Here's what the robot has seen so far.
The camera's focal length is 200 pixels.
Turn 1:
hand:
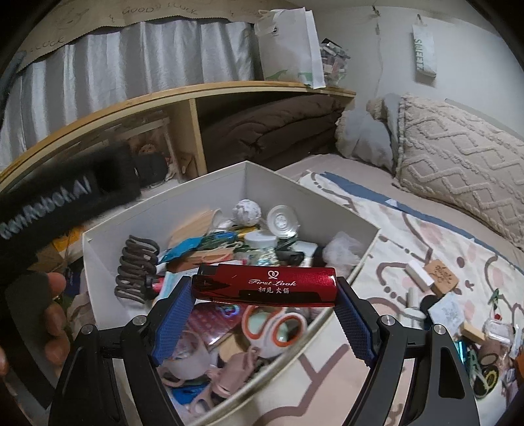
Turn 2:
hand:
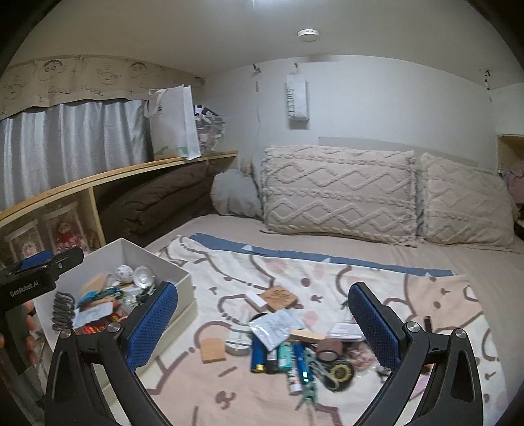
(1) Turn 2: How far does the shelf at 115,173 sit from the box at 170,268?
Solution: 19 inches
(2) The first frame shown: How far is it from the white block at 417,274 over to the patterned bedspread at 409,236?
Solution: 5 inches
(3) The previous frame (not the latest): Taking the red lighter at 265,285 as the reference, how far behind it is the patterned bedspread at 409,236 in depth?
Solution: 10 inches
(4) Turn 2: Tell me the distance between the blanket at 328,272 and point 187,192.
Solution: 26 inches
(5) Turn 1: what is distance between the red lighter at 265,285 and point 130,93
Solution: 32 inches
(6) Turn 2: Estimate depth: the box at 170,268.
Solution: 15 inches
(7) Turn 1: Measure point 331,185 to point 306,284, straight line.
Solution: 18 inches
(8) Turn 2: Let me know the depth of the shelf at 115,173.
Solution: 22 inches
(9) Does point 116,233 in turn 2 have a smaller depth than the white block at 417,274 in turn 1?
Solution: no
